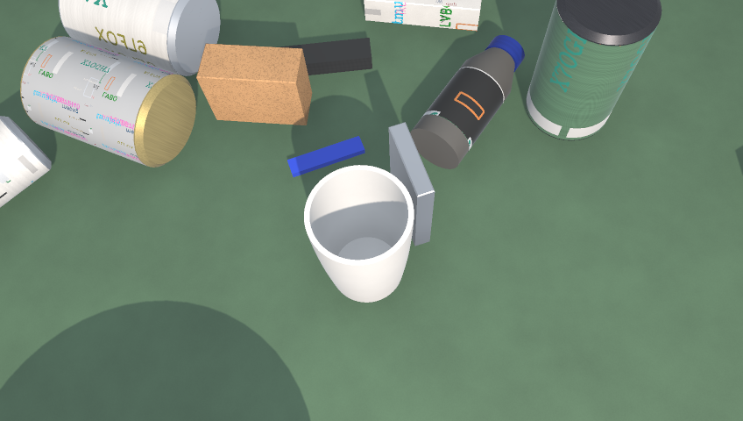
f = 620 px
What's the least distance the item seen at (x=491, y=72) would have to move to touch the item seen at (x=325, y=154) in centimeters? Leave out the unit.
4
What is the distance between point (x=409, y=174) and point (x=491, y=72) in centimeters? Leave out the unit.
13
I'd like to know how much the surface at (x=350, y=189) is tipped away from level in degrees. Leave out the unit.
88
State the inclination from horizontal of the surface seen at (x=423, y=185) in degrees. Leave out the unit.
0
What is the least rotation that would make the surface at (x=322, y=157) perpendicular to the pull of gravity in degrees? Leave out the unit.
1
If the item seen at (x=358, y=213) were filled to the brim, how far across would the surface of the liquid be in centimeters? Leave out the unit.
6
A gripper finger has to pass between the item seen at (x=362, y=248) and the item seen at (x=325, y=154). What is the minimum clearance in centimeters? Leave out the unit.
6
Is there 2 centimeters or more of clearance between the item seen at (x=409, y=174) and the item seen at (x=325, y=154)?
yep
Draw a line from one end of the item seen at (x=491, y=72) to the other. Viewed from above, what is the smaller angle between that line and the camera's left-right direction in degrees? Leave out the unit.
55
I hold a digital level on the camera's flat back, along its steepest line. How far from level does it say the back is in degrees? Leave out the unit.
25
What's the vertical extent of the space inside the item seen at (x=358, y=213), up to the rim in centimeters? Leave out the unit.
9
